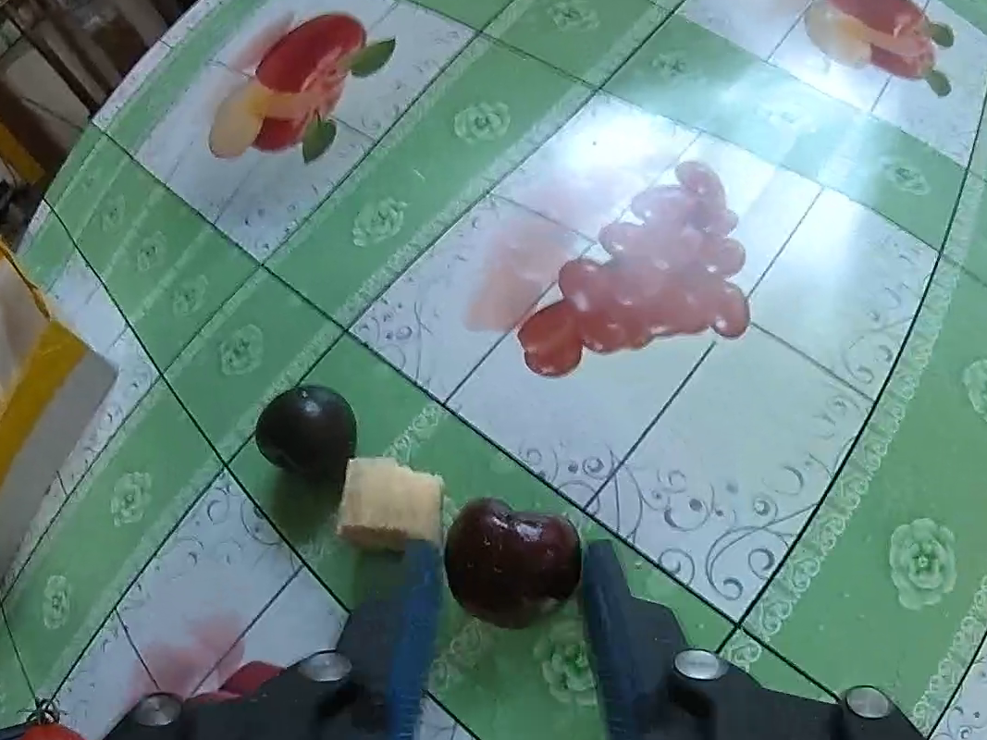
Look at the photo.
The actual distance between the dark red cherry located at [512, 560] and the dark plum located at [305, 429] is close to 66 millimeters.
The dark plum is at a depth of 143 millimeters.
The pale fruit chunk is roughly 24 millimeters across.
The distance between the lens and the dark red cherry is 113 millimeters.
